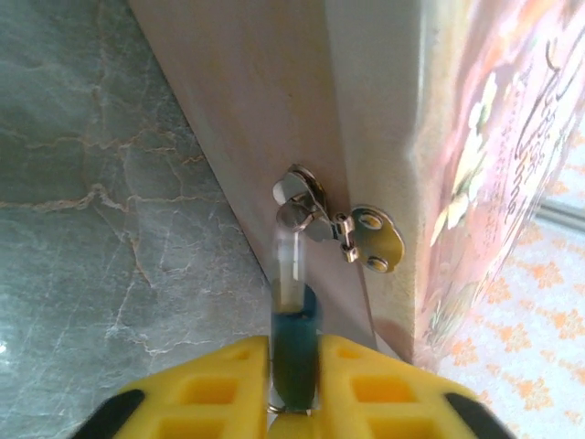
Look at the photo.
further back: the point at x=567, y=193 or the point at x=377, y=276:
the point at x=567, y=193
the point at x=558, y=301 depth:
668 mm
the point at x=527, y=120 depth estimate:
103 mm
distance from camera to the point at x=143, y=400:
61 mm
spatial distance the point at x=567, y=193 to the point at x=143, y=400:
842 mm
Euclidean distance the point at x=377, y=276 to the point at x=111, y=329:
98 mm
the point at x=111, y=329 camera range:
130 mm
